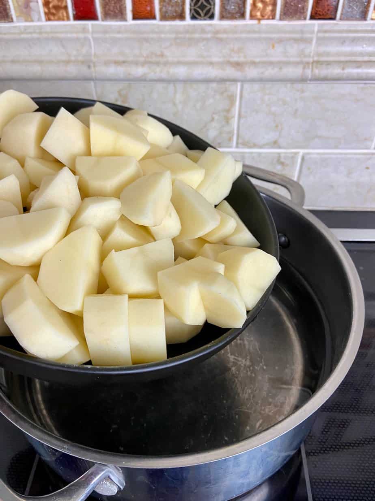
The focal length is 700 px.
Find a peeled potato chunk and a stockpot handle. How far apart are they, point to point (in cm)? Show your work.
Peeled potato chunk: pixel (72, 270), depth ≈ 45.4 cm
Stockpot handle: pixel (278, 180), depth ≈ 58.4 cm
Gap across the image ≈ 16.7 cm
Depth gap = 58.4 − 45.4 = 13.0 cm
Distance = √(gap across the image² + depth gap²) = √(16.7² + 13.0²) = 21.2 cm
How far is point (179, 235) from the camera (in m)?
0.498
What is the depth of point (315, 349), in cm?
56.4
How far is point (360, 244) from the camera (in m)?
0.655
